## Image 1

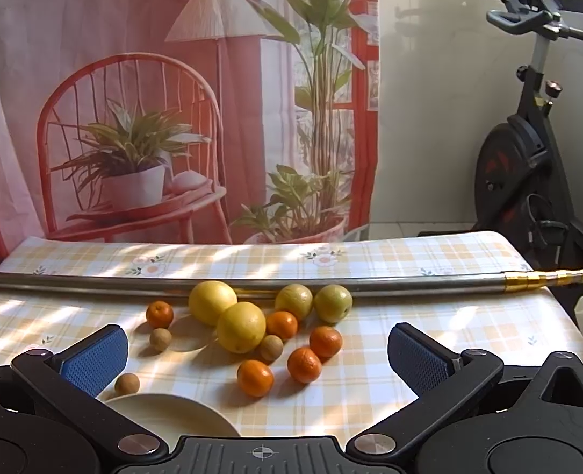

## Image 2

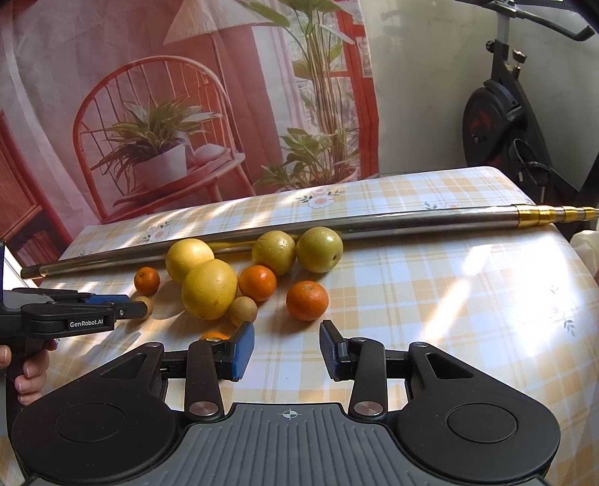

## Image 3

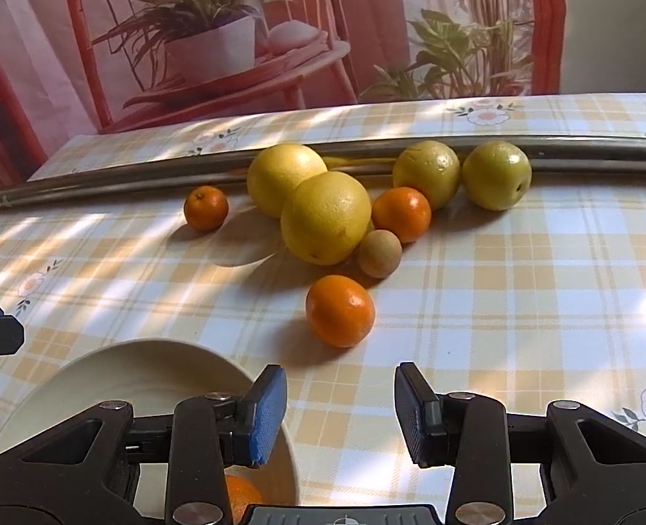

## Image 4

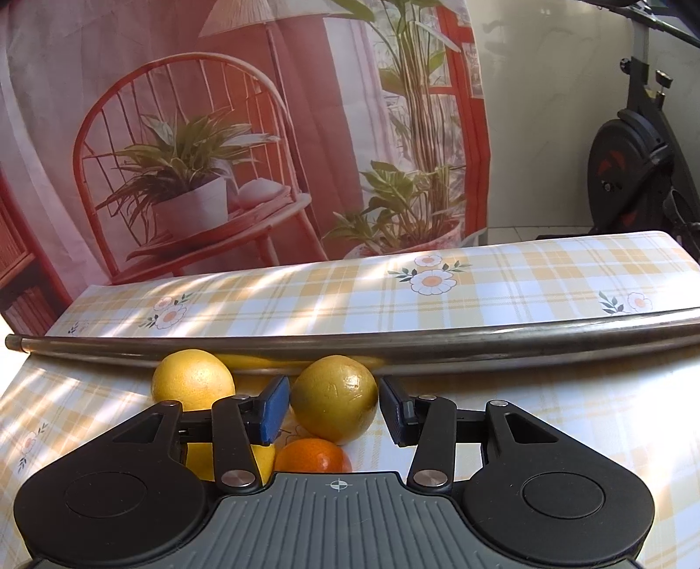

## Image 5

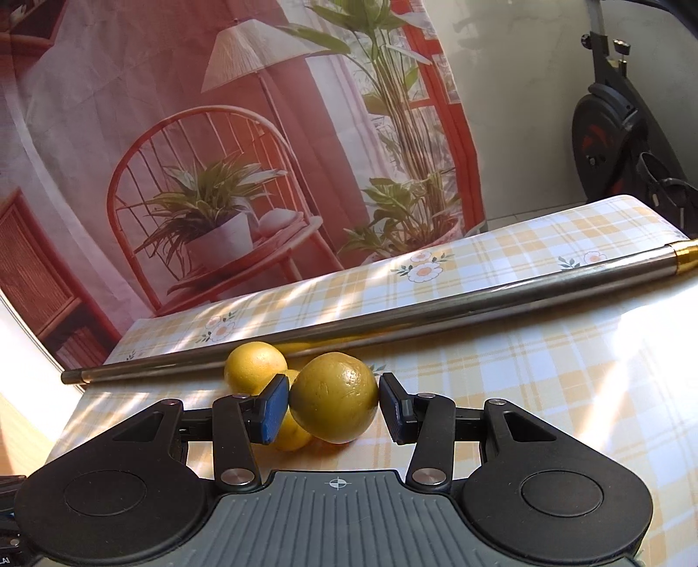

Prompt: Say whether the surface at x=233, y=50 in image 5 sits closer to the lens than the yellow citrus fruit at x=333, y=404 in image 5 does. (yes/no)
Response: no

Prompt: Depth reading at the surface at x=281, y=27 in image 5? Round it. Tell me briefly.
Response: 48 centimeters.

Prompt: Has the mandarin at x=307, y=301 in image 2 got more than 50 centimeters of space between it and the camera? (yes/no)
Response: no

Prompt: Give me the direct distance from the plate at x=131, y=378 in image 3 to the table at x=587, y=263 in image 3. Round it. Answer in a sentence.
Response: I get 28 centimeters.

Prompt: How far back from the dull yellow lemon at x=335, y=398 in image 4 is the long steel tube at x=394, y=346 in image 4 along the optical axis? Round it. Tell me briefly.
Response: Close to 5 centimeters.

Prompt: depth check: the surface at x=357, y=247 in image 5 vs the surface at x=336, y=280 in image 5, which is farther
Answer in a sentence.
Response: It would be the surface at x=357, y=247 in image 5.

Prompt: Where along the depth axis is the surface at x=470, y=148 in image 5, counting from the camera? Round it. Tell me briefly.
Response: 76 centimeters, roughly.

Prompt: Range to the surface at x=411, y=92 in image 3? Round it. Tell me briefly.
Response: Depth: 83 centimeters.

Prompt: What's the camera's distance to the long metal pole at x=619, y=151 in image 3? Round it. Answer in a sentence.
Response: It's about 29 centimeters away.

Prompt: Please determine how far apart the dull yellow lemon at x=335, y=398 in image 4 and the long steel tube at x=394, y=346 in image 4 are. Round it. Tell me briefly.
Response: About 7 centimeters, straight-line.

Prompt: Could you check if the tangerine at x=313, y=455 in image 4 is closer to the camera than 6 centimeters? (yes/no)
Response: no

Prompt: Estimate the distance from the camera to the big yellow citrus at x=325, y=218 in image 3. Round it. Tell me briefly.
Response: 28 centimeters.

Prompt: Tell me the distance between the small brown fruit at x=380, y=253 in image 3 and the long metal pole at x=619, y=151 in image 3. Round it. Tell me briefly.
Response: 19 centimeters or so.

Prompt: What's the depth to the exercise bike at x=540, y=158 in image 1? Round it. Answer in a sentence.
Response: The camera is 100 centimeters from the exercise bike at x=540, y=158 in image 1.

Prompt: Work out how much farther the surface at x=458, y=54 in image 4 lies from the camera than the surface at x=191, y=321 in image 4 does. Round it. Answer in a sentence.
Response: The surface at x=458, y=54 in image 4 sits 24 centimeters further back.

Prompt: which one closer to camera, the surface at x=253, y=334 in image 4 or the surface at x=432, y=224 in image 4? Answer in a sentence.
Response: The surface at x=253, y=334 in image 4 is nearer.

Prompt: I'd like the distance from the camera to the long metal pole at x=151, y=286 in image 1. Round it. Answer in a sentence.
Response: The long metal pole at x=151, y=286 in image 1 sits about 52 centimeters away.

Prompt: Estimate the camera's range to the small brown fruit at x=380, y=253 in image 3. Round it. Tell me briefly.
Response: Maybe 28 centimeters.

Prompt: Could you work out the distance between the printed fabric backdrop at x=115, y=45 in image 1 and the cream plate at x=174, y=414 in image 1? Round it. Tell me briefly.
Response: About 66 centimeters.

